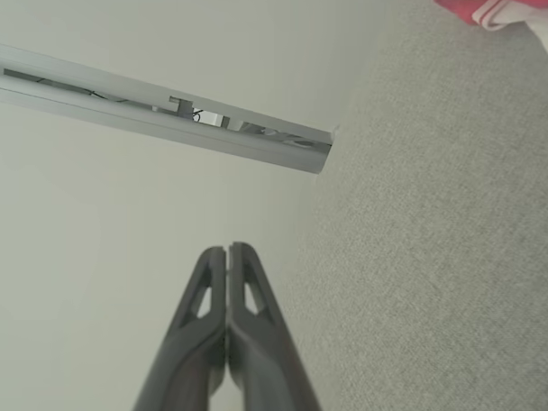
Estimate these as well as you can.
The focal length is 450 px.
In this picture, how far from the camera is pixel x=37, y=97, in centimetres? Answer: Approx. 52.5 centimetres.
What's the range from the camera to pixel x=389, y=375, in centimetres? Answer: Approx. 24.4 centimetres.
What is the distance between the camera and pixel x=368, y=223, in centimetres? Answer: Approx. 30.1 centimetres.
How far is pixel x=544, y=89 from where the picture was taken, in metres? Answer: Approx. 0.189 metres.
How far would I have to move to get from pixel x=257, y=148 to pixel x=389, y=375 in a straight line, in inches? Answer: Approx. 18.1 inches.
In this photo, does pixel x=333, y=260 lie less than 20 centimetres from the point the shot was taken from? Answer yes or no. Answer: No.
